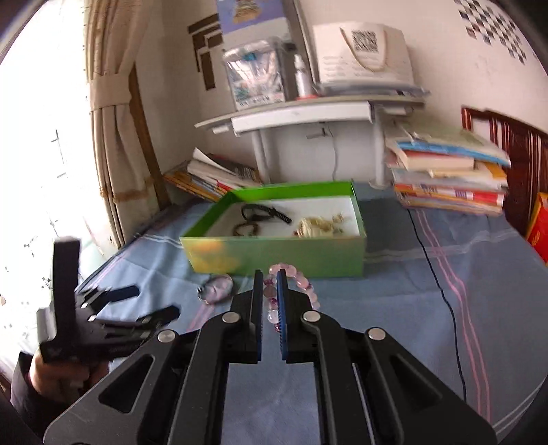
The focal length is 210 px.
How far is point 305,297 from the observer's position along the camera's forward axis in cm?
9.5

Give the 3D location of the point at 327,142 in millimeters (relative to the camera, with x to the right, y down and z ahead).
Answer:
(169, -242, 590)

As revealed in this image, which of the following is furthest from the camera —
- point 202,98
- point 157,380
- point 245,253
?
point 202,98

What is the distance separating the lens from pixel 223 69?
549mm

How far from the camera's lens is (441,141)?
0.281m

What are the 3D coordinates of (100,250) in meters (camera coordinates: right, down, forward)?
(-0.529, 0.086, 0.492)

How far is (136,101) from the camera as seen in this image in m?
0.453

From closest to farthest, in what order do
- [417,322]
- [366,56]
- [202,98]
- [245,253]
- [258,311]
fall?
[258,311] < [417,322] < [245,253] < [366,56] < [202,98]

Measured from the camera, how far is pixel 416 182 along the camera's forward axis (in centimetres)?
34.7

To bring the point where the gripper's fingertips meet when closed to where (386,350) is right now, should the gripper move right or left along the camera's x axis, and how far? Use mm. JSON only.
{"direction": "right", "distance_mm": 37}

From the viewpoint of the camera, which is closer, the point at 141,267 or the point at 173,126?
the point at 141,267

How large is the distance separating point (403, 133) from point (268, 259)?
36.9 cm

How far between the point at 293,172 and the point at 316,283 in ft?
1.519

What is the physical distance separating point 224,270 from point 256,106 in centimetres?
38.2

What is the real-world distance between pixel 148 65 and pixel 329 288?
2.668ft

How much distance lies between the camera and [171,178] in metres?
0.615

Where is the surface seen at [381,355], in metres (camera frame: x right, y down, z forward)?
(0.035, 0.043, 0.051)

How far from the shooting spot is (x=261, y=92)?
0.433 meters

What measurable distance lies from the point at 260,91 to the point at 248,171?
0.875 feet

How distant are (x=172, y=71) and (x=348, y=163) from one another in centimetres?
72.1

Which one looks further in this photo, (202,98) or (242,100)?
(202,98)

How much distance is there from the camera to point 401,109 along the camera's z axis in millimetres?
279

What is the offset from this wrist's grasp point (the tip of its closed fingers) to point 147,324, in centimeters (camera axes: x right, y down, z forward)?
(-11.2, 5.5, 1.9)

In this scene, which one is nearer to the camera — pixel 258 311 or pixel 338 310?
pixel 258 311

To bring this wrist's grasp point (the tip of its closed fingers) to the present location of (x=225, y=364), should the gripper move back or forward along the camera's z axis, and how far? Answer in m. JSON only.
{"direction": "back", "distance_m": 0.074}

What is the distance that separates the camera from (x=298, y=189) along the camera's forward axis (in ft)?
1.443

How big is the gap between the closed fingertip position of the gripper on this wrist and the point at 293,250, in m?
0.143
